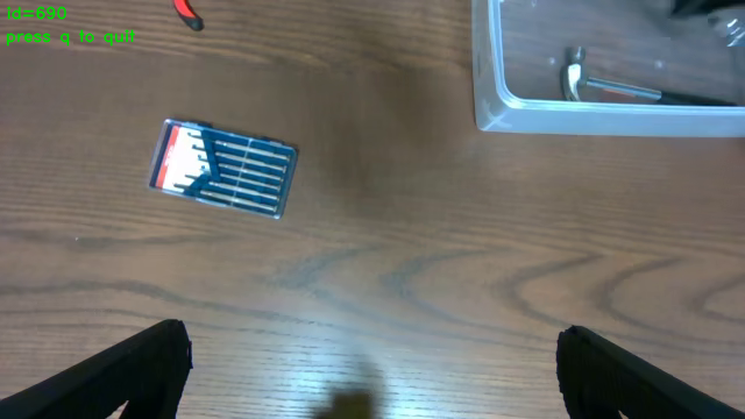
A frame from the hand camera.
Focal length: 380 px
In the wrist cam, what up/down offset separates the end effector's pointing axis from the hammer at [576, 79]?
up by 22mm
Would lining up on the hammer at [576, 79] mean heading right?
yes
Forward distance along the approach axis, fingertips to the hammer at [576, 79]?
340mm
